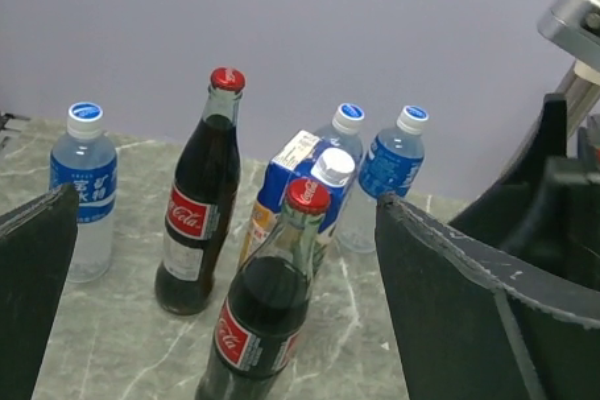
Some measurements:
### If the Coca-Cola bottle @ x=202, y=197 were nudged toward the picture's centre line, which way would it travel, left or right?
[A] left
[B] right
[B] right

### If the Coca-Cola bottle @ x=202, y=197 were pushed sideways toward the image's nearest edge, would it go left or right?
[A] left
[B] right
[A] left

